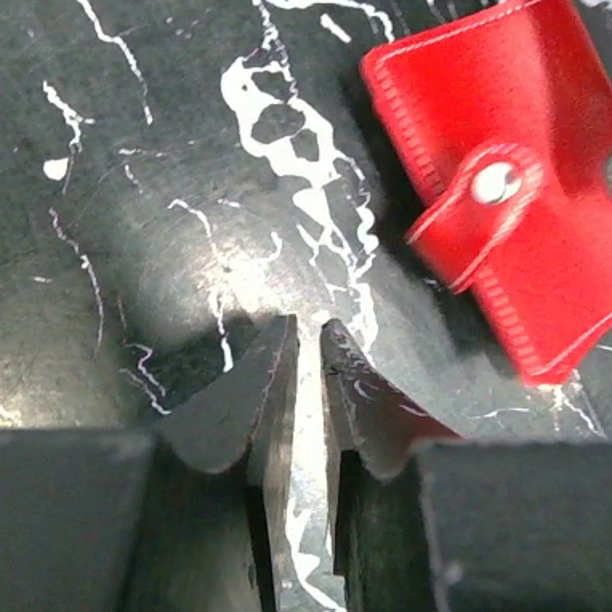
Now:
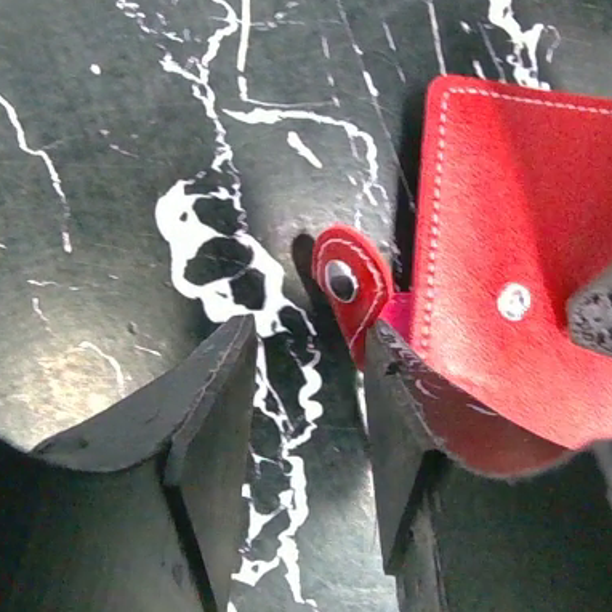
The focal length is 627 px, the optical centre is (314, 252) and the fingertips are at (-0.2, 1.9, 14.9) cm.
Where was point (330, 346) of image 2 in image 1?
[379, 187]
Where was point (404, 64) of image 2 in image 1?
out of view
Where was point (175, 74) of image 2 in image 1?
out of view
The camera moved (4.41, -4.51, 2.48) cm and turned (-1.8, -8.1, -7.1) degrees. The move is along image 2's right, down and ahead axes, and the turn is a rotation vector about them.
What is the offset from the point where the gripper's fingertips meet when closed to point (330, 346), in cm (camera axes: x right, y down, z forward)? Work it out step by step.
Same point in image 1: (379, 187)
Lens distortion: small
Corrected for the turn = (379, 187) rotated by (1.8, 8.1, 7.1) degrees = (480, 179)
Shift in y = 179 - 346 = -167 px
Pixels from centre = 179 - 252 = -73 px
Depth = (focal length * move down - pixels from centre * move ahead) / shift = (627 * (-4.51) - (-73) * 2.48) / (-167) = (-2827.77 - (-181.04)) / (-167) = -2646.73 / (-167) = 15.8 cm
Right of the camera = (x - centre x) * depth / focal length = (330 - 314) * 15.8 / 627 = 0.4 cm
Down from the camera = (y - centre y) * depth / focal length = (346 - 252) * 15.8 / 627 = 2.4 cm
From the fingertips = (right, down, depth) - fingertips = (0.4, 2.4, 15.8) - (-0.2, 1.9, 14.9) = (0.6, 0.5, 0.9) cm
Would the fingertips close on that exact spot? maybe
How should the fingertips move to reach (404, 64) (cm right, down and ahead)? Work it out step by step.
Same point in image 1: out of view, so can't triangulate
Estimated depth: about 16.3 cm
Right of the camera = (x - centre x) * depth / focal length = (404 - 314) * 16.3 / 627 = 2.3 cm
Down from the camera = (y - centre y) * depth / focal length = (64 - 252) * 16.3 / 627 = -4.9 cm
From the fingertips = (right, down, depth) - fingertips = (2.3, -4.9, 16.3) - (-0.2, 1.9, 14.9) = (2.5, -6.8, 1.4) cm
Would the fingertips close on that exact spot? no
